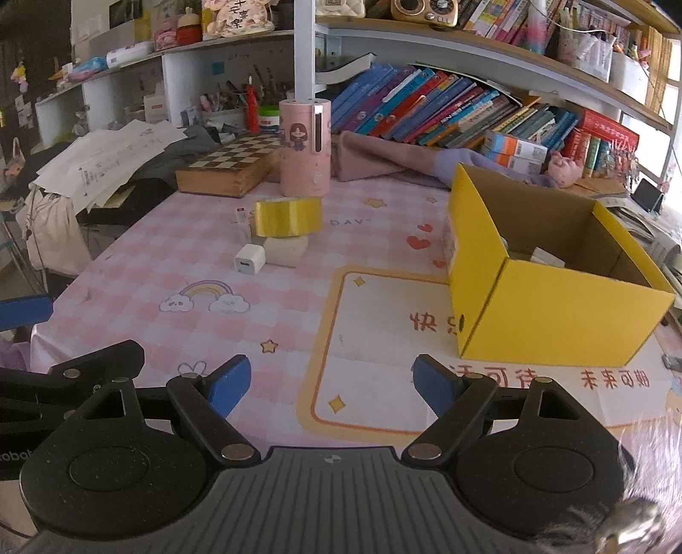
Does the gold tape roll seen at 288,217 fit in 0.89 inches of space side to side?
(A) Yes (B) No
B
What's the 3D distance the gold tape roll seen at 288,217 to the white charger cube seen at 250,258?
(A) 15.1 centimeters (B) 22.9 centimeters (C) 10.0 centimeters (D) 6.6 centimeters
D
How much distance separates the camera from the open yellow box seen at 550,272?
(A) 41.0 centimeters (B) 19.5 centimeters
B
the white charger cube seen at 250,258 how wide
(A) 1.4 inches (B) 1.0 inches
A
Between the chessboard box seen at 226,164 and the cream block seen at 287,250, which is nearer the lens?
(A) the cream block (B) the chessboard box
A
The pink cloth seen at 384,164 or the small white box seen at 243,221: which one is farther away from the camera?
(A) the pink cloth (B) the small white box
A
